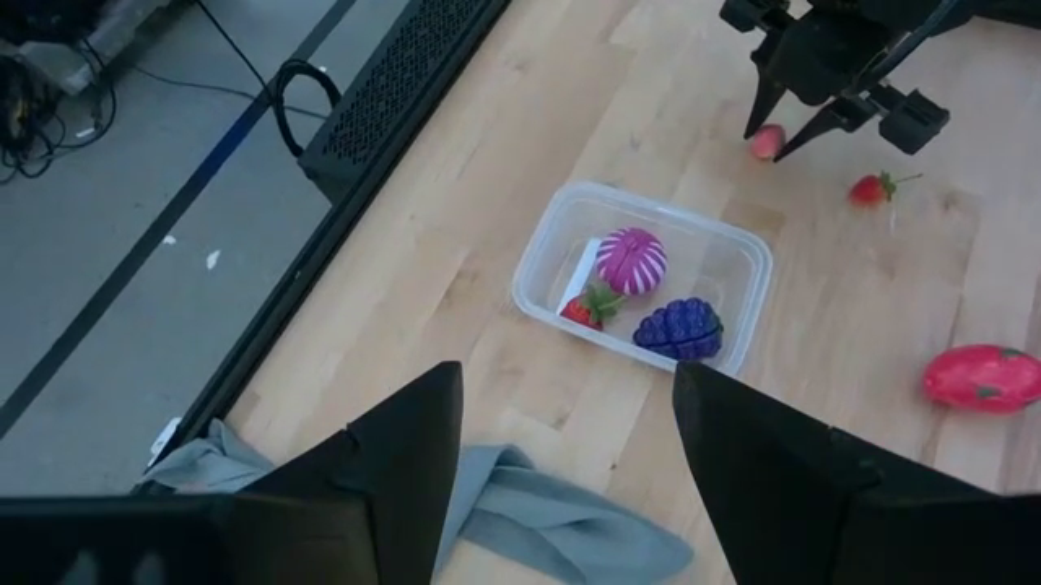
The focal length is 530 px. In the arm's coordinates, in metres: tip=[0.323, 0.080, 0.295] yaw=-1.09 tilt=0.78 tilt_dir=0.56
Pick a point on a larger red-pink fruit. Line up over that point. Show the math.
Larger red-pink fruit: pixel (981, 376)
Going straight down, the gripper lands at: (575, 494)
Offset right in the picture ≈ 0.271 m
Offset up in the picture ≈ 0.067 m
Picture right, in the arm's axes = (cos(yaw), sin(yaw)) = (cos(-1.09), sin(-1.09)) = (0.462, -0.887)
Picture up, in the arm's axes = (-sin(yaw), cos(yaw)) = (0.887, 0.462)
Move = offset right · picture right + offset up · picture up = 0.271 · (0.462, -0.887) + 0.067 · (0.887, 0.462) = (0.185, -0.209) m
Target = tip + move = (0.323, 0.080) + (0.185, -0.209) = (0.508, -0.129) m
Distance to move = √(0.185² + (-0.209)²) = 0.279 m
Lined up to begin with (within 0.02 m)? 0.279 ≥ 0.02, so no
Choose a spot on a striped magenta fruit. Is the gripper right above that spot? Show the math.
Striped magenta fruit: pixel (630, 254)
Going straight down, the gripper lands at: (575, 494)
Offset right in the picture ≈ 0.049 m
Offset up in the picture ≈ 0.170 m
Picture right, in the arm's axes = (cos(yaw), sin(yaw)) = (cos(-1.09), sin(-1.09)) = (0.462, -0.887)
Picture up, in the arm's axes = (-sin(yaw), cos(yaw)) = (0.887, 0.462)
Move = offset right · picture right + offset up · picture up = 0.049 · (0.462, -0.887) + 0.170 · (0.887, 0.462) = (0.173, 0.035) m
Target = tip + move = (0.323, 0.080) + (0.173, 0.035) = (0.496, 0.115) m
Distance to move = √(0.173² + 0.035²) = 0.177 m
Lined up (within 0.02 m)? 0.177 ≥ 0.02, so no
